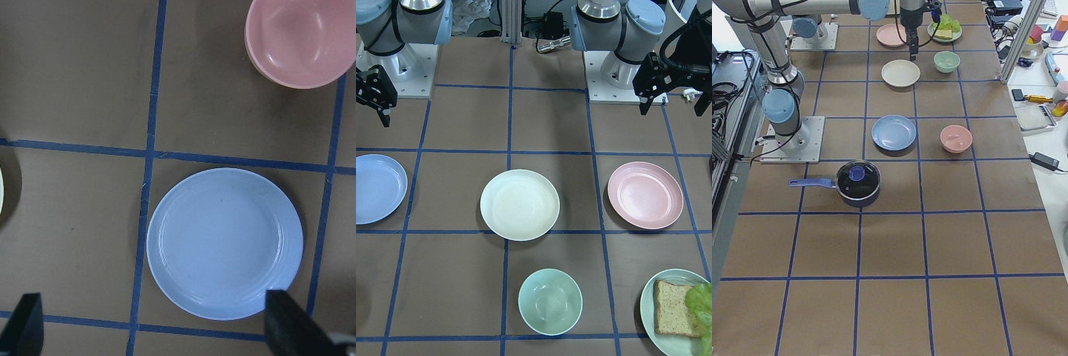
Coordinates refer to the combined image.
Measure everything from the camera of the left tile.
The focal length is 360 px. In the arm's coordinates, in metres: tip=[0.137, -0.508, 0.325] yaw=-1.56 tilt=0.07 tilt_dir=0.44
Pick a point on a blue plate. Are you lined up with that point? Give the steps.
Blue plate: at (225, 243)
Going straight down, the gripper lands at: (141, 204)
Offset right in the picture ≈ 0.112 m
Offset up in the picture ≈ -0.055 m
Picture right, in the arm's axes = (cos(yaw), sin(yaw)) = (cos(-1.56), sin(-1.56)) = (0.011, -1.000)
Picture up, in the arm's axes = (-sin(yaw), cos(yaw)) = (1.000, 0.011)
Move = offset right × picture right + offset up × picture up = 0.112 × (0.011, -1.000) + (-0.055) × (1.000, 0.011) = (-0.054, -0.113) m
New position = tip + move = (0.137, -0.508) + (-0.054, -0.113) = (0.083, -0.621) m
Distance to move = √((-0.054)² + (-0.113)²) = 0.125 m
Lined up (within 0.02 m)? 0.125 ≥ 0.02, so no
